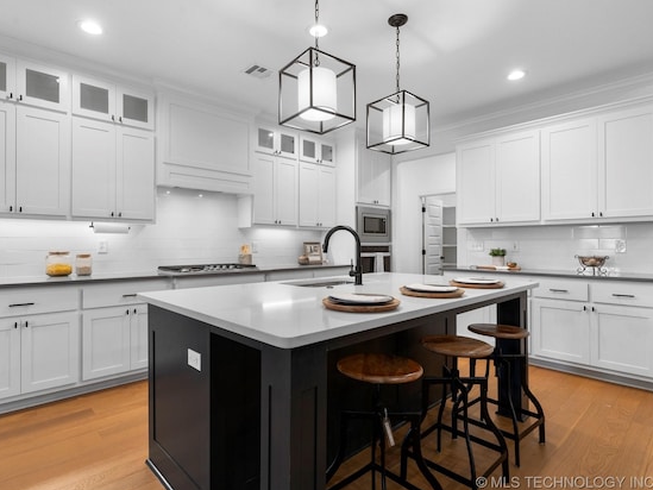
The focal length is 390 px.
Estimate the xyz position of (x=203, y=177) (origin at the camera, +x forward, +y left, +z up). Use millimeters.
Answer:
(3889, 1251, 684)

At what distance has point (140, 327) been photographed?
126 inches

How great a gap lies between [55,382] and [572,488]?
10.8 feet

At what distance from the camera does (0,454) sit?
209cm

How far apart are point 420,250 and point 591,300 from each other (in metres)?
2.58

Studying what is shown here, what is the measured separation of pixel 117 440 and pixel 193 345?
1.23m

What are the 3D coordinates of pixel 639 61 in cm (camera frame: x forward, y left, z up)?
(333, -262, 154)

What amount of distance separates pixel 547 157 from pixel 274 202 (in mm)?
2911

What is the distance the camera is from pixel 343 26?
272cm

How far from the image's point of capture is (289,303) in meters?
1.69

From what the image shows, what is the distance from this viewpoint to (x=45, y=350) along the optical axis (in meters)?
2.72

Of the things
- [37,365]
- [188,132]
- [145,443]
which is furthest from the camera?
[188,132]

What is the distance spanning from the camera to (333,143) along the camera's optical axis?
532 cm

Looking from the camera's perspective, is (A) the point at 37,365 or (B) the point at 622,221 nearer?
(A) the point at 37,365

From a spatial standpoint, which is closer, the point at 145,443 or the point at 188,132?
the point at 145,443

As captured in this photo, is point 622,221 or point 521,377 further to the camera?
point 622,221

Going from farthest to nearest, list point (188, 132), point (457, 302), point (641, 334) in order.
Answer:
point (188, 132) > point (641, 334) > point (457, 302)

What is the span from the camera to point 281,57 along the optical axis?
3155 mm

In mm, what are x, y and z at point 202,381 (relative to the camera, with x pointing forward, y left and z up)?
(1523, 493, -541)

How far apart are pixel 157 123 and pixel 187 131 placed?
0.95ft

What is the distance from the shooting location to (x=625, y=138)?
347 centimetres

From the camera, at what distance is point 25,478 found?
1894 mm

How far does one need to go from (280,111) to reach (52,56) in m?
2.15
